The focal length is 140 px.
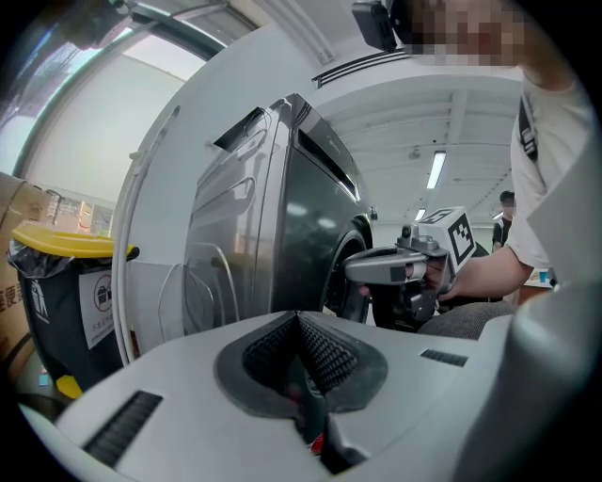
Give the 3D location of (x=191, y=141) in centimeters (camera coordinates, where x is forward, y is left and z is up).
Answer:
(58.6, 59.7, 55.6)

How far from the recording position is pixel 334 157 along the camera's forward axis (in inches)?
8.79

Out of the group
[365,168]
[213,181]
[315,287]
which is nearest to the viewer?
[315,287]

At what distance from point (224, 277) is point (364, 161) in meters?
2.83

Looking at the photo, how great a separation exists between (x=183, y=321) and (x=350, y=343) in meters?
0.59

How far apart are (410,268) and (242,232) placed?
21.5 centimetres

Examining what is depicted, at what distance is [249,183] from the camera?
182 mm

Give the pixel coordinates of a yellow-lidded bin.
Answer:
(65, 282)

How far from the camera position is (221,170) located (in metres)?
0.28

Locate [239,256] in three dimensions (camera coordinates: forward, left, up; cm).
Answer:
(16.9, 7.3, -2.0)

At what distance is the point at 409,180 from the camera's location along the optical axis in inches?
92.84

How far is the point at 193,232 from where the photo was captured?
1.192ft

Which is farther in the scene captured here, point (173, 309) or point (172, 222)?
point (172, 222)

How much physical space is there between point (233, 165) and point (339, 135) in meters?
2.23

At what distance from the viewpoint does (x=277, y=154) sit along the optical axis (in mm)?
154

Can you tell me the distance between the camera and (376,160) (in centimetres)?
212.6

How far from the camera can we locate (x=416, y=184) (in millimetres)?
2424

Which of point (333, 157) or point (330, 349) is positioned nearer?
point (330, 349)
